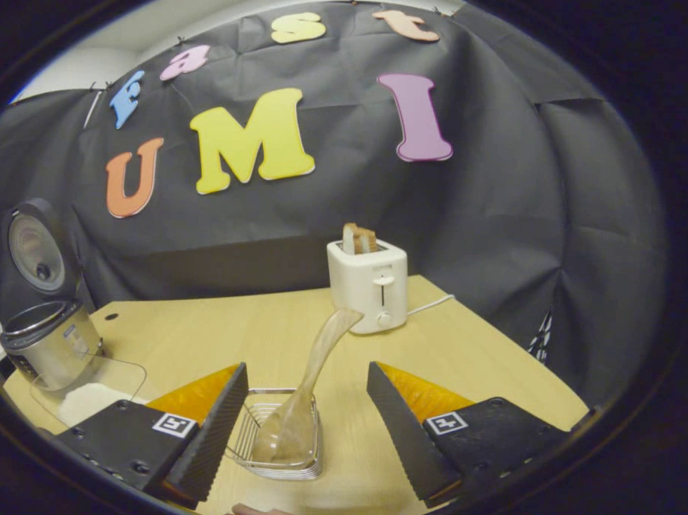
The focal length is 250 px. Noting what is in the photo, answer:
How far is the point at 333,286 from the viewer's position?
1.827ft

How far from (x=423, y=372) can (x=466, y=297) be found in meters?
0.42

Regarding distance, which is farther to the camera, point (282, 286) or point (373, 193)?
point (282, 286)

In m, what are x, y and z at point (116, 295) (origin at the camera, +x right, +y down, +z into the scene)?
(-0.941, 0.157, 0.685)

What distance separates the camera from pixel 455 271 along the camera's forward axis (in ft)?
2.10

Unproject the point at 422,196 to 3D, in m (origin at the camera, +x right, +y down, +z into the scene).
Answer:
(0.204, -0.179, 0.592)

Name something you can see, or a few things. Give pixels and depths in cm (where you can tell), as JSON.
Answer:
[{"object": "white toaster", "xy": [369, 286], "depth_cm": 41.0}, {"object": "wooden spoon", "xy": [305, 394]}, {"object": "chopstick holder", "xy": [279, 442]}]

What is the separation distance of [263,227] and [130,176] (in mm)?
602

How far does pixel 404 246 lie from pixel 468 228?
19.2 cm

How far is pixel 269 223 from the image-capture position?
24.34 inches

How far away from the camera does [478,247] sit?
611mm

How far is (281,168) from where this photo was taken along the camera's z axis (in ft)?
1.90

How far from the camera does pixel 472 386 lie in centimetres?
26.0

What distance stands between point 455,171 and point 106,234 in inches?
47.28

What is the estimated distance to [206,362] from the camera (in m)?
0.35

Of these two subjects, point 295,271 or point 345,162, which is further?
point 295,271

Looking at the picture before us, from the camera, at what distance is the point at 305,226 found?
620 millimetres
